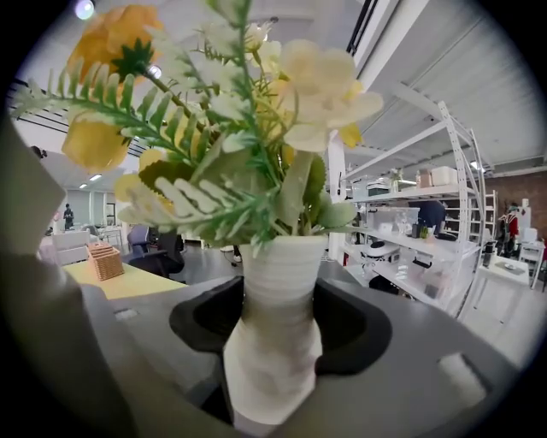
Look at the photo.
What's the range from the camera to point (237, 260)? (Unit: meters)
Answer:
That's 2.479 m.
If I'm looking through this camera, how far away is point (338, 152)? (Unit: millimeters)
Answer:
2268 mm.
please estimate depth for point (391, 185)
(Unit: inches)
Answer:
Roughly 45.8 in.
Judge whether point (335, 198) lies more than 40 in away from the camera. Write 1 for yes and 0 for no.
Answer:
1
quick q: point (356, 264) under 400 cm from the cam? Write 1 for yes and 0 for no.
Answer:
1
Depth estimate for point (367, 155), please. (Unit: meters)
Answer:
About 2.734 m.
